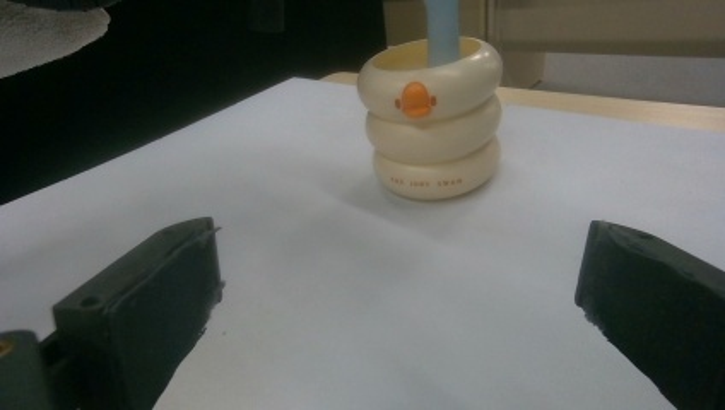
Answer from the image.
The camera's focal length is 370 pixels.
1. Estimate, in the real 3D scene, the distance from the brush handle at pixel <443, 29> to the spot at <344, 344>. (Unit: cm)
20.5
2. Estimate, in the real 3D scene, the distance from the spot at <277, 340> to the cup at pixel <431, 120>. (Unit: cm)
16.6
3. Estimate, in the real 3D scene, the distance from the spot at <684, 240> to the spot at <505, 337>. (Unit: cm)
12.7
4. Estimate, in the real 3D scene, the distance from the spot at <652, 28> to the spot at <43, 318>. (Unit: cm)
171.9
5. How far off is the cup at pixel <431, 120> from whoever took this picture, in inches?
9.6
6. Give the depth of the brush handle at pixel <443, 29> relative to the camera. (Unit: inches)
9.6
